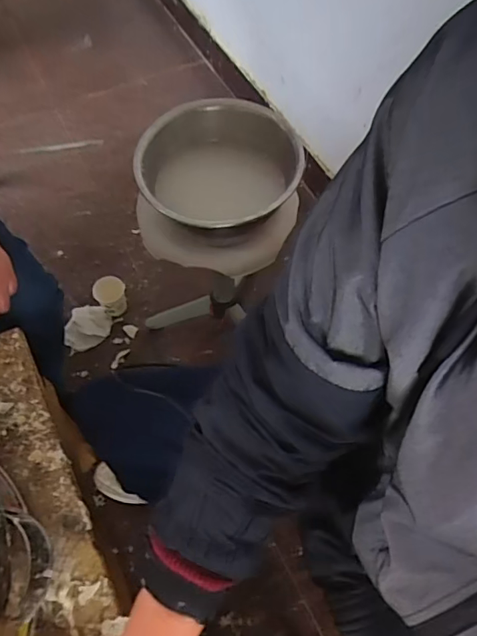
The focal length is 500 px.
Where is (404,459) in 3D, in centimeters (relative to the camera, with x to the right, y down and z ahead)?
(8.8, 7.5, 26.5)

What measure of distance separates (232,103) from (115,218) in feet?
2.029

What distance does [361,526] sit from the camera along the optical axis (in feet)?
1.148

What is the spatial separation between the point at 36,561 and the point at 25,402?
0.731 ft

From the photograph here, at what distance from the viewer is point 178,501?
336 millimetres

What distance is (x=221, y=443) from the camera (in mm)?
323

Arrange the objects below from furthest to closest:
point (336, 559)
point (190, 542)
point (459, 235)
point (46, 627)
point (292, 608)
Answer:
point (292, 608)
point (46, 627)
point (336, 559)
point (190, 542)
point (459, 235)

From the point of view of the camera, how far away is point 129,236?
128.5 centimetres

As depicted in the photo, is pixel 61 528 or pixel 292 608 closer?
pixel 61 528

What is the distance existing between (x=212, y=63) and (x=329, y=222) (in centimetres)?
135.7

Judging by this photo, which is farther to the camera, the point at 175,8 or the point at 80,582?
the point at 175,8

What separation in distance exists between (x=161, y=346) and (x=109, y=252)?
11.22 inches

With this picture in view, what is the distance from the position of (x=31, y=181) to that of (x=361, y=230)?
1.354 meters

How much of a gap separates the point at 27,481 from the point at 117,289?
62.6 centimetres

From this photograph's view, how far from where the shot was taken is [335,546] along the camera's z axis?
41.9 centimetres

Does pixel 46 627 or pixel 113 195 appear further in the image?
pixel 113 195

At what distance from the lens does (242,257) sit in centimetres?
79.8

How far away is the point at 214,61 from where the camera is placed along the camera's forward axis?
1414 mm

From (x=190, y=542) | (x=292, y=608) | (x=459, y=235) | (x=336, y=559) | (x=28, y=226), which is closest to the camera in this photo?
(x=459, y=235)

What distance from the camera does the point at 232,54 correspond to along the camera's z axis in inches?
50.13

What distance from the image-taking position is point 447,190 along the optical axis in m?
0.185

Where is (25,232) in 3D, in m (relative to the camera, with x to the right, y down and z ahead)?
(-0.533, -0.214, 1.251)

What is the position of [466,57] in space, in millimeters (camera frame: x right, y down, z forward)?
(83, -95, 182)
